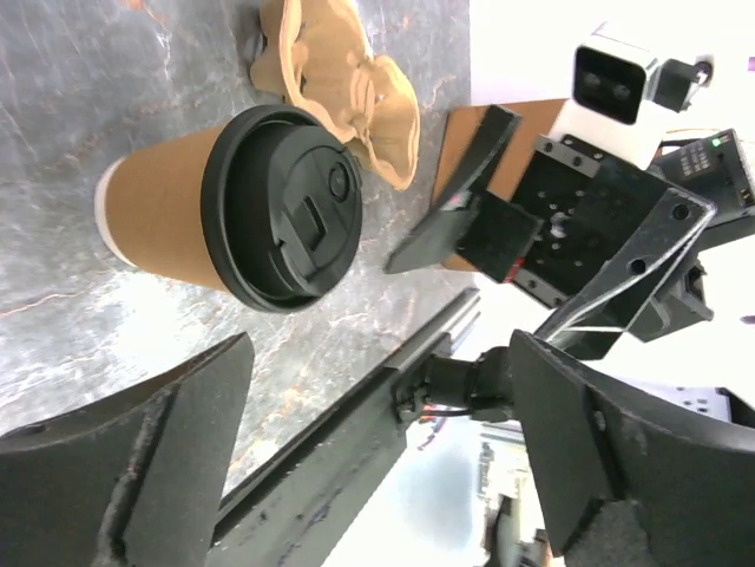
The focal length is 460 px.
Operator: how much to nudge the hand left or right for the moulded brown pulp cup carrier at pixel (319, 64)
In cm, please. Number only. Use signs: + is right.
Robot: -4.8
Operator: how far ahead of the gripper tips is the moulded brown pulp cup carrier at pixel (319, 64) along its axis
In cm, please. Number only.
Robot: 27.5
Operator: left or right for the black lid at pixel (281, 195)
Robot: left
Operator: Would moving the gripper 2.4 centimeters in its pointing direction leave it still before the black lid at pixel (281, 195)?
Robot: Yes.
